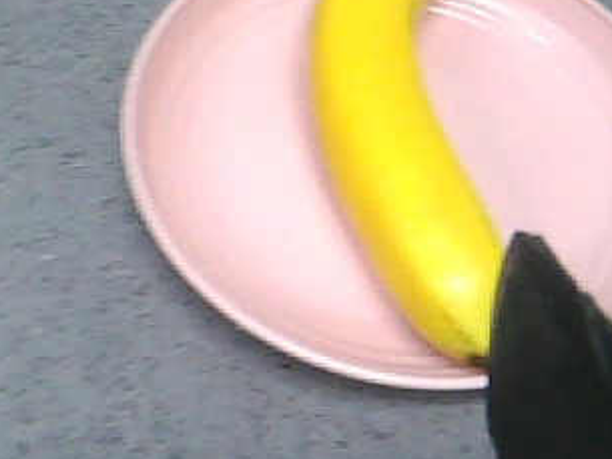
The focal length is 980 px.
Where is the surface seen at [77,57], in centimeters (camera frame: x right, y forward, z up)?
(-9.0, 37.8, 6.8)

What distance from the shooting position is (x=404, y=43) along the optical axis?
33.8 centimetres

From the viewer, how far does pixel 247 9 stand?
38.4 cm

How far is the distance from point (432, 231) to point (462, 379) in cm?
4.3

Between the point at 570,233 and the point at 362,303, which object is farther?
the point at 570,233

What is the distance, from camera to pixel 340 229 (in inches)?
13.57

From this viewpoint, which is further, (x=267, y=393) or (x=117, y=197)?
(x=117, y=197)

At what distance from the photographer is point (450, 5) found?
40.1 centimetres

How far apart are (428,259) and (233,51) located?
12.9 cm

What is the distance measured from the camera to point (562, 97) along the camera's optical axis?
1.253 feet

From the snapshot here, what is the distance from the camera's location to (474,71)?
1.280ft

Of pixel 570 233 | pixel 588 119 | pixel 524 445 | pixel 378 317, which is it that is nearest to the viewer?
pixel 524 445

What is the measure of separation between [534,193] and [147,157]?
0.458 feet

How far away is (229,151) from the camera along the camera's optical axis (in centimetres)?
35.8

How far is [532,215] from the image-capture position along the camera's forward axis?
35.7cm

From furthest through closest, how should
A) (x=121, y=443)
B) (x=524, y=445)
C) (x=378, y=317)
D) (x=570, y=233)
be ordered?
(x=570, y=233), (x=378, y=317), (x=121, y=443), (x=524, y=445)

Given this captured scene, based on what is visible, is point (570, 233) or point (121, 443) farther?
point (570, 233)

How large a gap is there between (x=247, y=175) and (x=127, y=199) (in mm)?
44

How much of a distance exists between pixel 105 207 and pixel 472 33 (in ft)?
0.542

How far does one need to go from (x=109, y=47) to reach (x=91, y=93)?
0.025 metres

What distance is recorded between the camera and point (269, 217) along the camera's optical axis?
0.344 meters

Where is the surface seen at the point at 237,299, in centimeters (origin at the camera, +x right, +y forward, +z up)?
(-2.1, 30.5, -2.1)

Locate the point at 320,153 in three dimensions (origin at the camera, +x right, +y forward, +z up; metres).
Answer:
(0.005, 0.362, 0.028)
